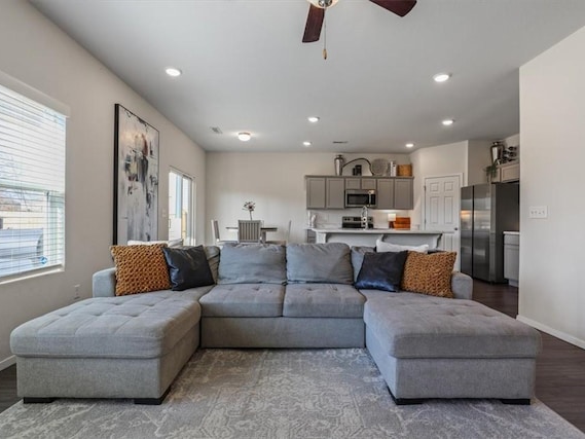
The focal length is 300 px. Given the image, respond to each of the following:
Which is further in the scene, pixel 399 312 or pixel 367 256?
pixel 367 256

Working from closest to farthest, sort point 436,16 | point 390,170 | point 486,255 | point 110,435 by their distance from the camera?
point 110,435
point 436,16
point 486,255
point 390,170

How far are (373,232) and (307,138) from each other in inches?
101

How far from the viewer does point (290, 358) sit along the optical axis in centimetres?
235

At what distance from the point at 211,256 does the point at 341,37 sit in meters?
2.42

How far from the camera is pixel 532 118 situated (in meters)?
3.16

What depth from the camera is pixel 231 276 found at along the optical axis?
301cm

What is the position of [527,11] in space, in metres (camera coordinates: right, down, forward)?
(1.81, -1.60, 2.37)

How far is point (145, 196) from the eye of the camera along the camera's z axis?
400cm

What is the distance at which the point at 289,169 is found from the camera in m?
7.34

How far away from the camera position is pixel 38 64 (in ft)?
7.76

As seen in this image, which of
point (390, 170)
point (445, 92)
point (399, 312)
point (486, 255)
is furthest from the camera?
point (390, 170)

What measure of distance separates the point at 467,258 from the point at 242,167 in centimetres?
520

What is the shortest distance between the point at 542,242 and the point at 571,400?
1.66 meters

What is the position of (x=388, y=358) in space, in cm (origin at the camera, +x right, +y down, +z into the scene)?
(58, 85, 186)

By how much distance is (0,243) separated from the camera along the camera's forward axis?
82.8 inches

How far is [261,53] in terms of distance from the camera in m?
2.95

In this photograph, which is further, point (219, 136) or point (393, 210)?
point (393, 210)

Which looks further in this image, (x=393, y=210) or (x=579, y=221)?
(x=393, y=210)

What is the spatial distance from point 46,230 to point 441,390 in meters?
3.12

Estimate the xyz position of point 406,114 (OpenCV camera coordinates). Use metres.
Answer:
(1.75, -1.61, 4.71)

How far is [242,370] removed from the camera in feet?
7.06

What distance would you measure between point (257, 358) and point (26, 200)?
2149 millimetres
